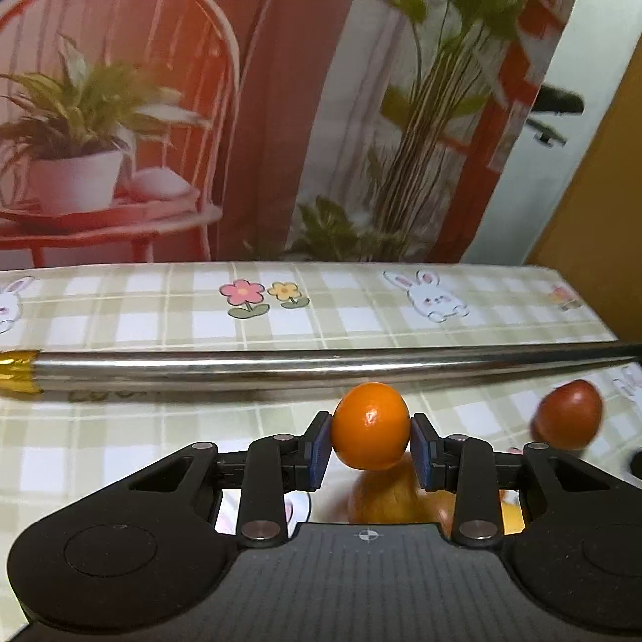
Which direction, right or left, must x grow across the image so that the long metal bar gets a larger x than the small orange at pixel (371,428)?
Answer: left
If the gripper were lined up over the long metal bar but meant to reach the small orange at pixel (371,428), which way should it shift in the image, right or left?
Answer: right
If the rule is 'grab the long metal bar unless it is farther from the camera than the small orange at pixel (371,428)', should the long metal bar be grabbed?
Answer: no
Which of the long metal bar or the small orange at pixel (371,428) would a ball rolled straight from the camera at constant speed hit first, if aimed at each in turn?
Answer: the small orange
